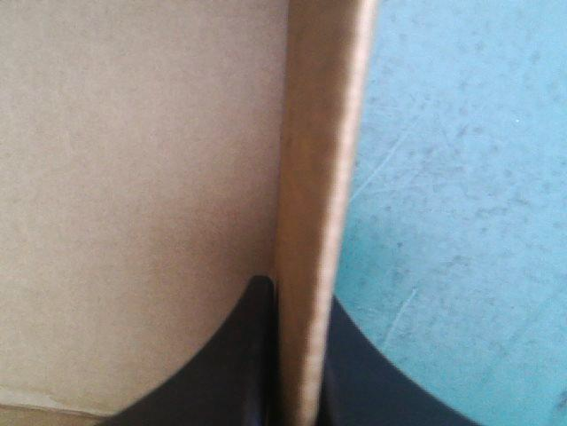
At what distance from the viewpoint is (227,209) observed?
15.9cm

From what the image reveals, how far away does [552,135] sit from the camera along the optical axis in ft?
0.54

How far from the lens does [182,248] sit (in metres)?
0.16

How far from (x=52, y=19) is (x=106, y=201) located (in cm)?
6.7

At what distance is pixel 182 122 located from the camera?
0.16 meters

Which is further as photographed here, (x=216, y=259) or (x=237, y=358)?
(x=216, y=259)

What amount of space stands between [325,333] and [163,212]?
9.0 centimetres

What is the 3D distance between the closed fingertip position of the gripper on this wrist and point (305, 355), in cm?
3.8

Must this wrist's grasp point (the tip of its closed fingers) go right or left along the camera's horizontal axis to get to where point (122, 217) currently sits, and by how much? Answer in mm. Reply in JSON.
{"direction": "left", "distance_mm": 57}

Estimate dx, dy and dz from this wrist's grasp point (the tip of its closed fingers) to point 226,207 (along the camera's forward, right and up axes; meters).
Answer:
(0.036, -0.022, 0.027)

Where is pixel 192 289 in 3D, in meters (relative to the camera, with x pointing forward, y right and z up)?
(0.158, -0.032, -0.035)

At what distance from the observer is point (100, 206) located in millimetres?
153

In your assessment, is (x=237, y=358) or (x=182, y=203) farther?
(x=182, y=203)

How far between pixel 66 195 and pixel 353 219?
4.08 inches

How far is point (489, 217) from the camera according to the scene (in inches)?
6.55

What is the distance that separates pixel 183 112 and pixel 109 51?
34 mm

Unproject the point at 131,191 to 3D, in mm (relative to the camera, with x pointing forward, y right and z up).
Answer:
(154, -53, 0)

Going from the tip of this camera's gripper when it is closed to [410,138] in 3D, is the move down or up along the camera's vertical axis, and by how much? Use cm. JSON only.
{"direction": "up", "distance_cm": 5.3}

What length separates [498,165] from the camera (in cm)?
16.5

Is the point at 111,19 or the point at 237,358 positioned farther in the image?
the point at 111,19

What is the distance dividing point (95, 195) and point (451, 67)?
0.14 m

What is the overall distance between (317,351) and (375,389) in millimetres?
15

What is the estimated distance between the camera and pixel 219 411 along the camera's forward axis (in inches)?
2.43

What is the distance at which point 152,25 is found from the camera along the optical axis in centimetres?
15.7

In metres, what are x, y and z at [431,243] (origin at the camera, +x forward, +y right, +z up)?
(0.168, 0.057, -0.020)
